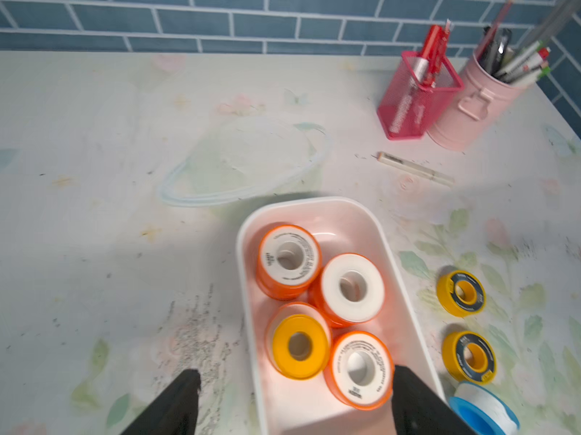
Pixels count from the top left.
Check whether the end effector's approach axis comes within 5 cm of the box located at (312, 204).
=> yes
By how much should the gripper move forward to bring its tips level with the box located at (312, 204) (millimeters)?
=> 207
